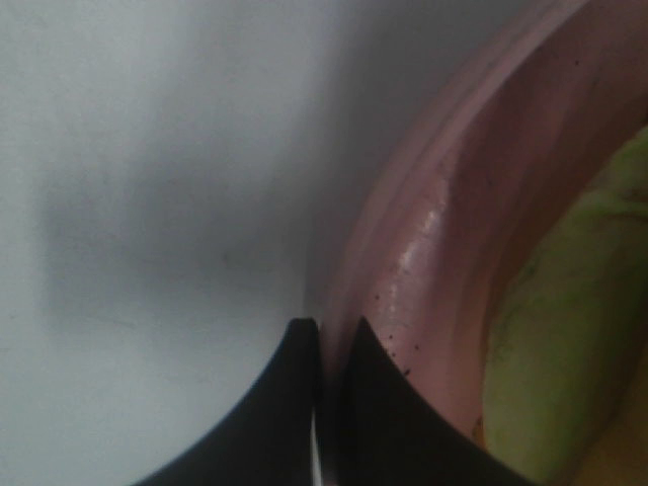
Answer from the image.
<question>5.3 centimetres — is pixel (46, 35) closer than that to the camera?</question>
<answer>no</answer>
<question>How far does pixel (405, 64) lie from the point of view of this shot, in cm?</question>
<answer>12.0</answer>
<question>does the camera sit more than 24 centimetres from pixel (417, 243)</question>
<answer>no</answer>
